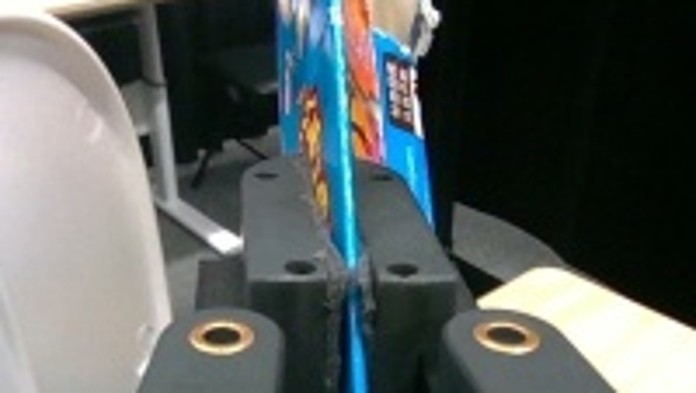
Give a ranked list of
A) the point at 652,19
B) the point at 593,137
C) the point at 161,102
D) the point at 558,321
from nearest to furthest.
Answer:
the point at 558,321 → the point at 652,19 → the point at 593,137 → the point at 161,102

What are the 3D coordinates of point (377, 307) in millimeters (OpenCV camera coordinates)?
(3, 13, 85)

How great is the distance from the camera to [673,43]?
127.8 centimetres

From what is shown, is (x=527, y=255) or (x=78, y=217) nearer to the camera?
(x=78, y=217)

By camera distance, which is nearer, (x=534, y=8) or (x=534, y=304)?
(x=534, y=304)

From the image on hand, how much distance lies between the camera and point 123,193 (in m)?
0.165

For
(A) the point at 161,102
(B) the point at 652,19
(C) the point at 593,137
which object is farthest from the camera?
(A) the point at 161,102

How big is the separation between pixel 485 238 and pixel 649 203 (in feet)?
1.732

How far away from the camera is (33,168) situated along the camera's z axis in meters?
0.142

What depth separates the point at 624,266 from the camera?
1471mm

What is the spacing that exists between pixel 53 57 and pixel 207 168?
7.825ft

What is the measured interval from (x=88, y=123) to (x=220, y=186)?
2.264 meters

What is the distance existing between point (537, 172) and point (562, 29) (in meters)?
0.290

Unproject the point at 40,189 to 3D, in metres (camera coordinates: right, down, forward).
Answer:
(-0.061, -0.001, 0.144)

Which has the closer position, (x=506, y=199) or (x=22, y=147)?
(x=22, y=147)

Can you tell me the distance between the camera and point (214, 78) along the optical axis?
2.157 metres

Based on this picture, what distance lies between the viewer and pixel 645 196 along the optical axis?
139.5 centimetres

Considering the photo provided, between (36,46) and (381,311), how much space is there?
3.62 inches

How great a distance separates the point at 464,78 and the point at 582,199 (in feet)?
1.180

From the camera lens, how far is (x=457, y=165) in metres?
1.744

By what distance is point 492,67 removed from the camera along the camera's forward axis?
159.9cm

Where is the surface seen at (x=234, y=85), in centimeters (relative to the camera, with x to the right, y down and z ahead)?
(-31.0, -29.9, 204.1)

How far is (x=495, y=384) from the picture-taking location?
0.231 ft
